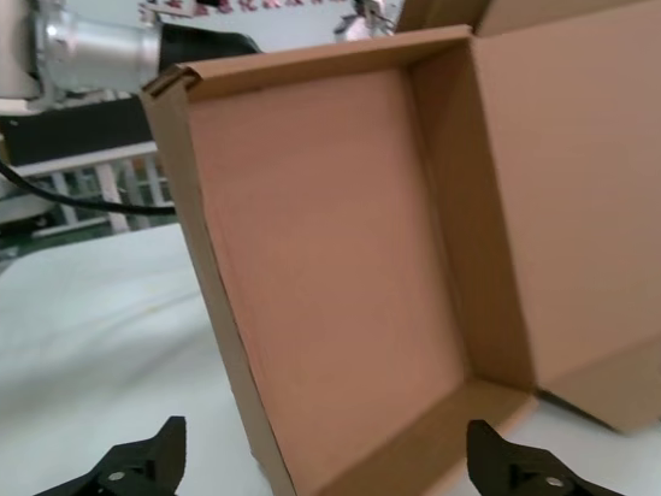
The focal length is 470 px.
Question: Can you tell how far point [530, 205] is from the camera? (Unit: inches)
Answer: Point [530, 205] lies at roughly 12.3 inches from the camera.

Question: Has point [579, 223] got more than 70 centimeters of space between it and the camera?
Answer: No

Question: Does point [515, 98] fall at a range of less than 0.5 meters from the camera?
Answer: Yes

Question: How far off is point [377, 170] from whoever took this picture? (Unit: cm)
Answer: Looking through the camera, point [377, 170] is about 30.6 centimeters away.

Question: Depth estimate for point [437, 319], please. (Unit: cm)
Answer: The camera sees point [437, 319] at a depth of 33.3 centimeters.

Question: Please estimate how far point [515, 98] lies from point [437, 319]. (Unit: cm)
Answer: A straight line from point [515, 98] to point [437, 319] would be 15.4 centimeters long.

